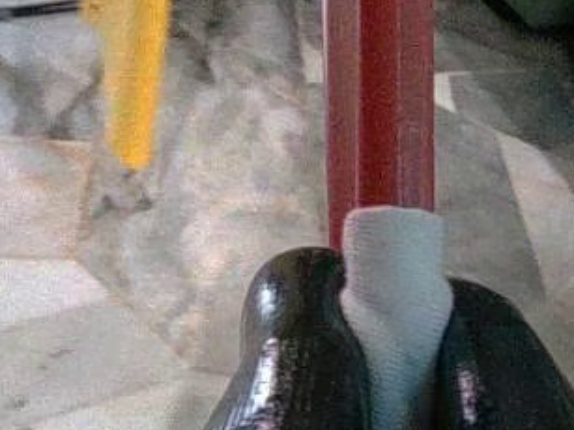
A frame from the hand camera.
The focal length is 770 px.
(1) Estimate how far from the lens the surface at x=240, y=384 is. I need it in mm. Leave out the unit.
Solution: 71
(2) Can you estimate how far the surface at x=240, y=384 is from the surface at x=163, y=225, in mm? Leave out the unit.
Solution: 900
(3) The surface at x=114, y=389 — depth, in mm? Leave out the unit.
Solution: 809
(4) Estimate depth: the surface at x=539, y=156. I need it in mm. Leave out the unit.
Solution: 1159
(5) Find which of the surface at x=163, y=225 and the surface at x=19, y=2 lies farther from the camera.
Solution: surface at x=19, y=2
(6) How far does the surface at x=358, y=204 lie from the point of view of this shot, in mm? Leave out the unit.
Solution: 86
